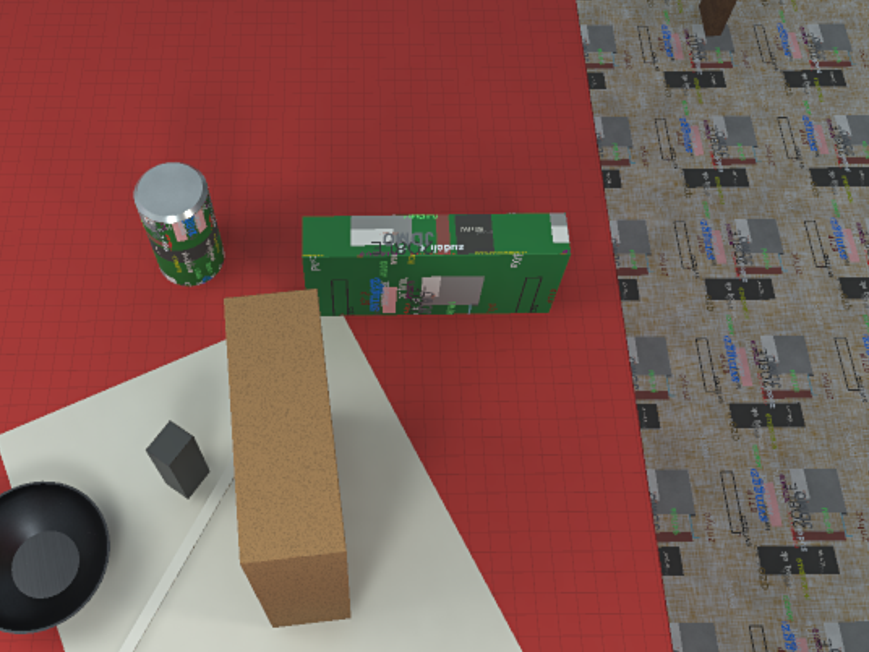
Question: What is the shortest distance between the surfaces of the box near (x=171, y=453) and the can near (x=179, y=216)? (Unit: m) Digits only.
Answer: 0.175

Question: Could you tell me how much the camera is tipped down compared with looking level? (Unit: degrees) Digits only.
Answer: 63

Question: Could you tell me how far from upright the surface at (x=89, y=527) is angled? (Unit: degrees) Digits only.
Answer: 47

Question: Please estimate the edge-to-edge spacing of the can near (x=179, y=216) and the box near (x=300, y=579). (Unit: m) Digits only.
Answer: 0.155

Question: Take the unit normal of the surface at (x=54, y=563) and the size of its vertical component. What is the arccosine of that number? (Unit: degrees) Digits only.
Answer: 0

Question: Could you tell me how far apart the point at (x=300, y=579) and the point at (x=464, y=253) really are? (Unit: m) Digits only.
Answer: 0.326

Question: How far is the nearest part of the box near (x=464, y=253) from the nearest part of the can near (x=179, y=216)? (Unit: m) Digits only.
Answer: 0.087

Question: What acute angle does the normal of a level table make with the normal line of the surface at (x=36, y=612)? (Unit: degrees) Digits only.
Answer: 38

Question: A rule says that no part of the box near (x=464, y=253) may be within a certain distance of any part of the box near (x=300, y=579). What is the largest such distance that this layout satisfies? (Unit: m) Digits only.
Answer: 0.100

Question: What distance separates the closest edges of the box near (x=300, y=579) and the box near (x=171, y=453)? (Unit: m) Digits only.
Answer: 0.046

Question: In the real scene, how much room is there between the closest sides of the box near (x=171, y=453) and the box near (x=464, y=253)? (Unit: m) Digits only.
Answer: 0.177

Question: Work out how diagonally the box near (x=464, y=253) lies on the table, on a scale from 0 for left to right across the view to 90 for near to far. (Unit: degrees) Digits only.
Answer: 3

